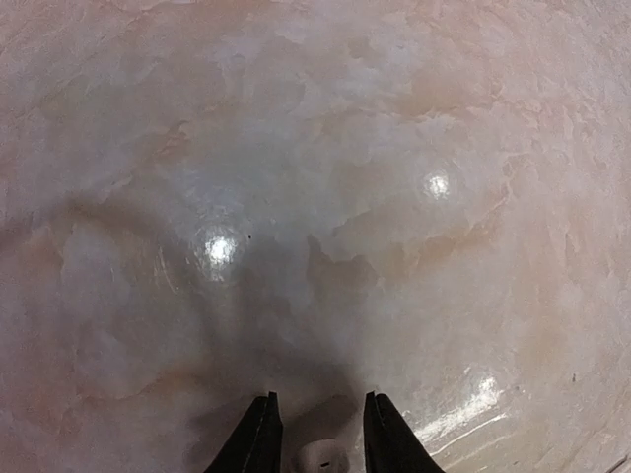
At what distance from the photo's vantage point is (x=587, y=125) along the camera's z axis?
13.4 cm

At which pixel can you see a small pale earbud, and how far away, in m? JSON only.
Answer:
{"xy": [321, 460], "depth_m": 0.097}

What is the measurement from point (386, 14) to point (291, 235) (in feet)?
0.32

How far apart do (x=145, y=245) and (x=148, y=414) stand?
5.3 centimetres

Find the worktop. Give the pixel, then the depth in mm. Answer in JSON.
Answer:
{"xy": [415, 147], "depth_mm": 114}

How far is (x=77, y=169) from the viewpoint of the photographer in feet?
0.31

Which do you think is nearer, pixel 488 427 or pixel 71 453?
pixel 71 453

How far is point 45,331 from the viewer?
0.09 meters

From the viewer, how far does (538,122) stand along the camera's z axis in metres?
0.13

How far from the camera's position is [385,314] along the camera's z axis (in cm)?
10.6

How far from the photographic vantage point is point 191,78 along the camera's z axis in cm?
10.4

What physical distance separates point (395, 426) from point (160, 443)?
74 millimetres

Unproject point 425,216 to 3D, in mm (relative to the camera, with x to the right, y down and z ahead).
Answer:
(36, -7, 112)

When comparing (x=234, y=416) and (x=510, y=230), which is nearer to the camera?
(x=234, y=416)

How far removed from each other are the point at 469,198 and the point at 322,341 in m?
0.07

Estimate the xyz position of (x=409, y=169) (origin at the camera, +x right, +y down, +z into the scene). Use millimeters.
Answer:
(31, -23, 113)

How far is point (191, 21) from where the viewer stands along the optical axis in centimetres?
10.6

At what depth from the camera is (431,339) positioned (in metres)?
0.11
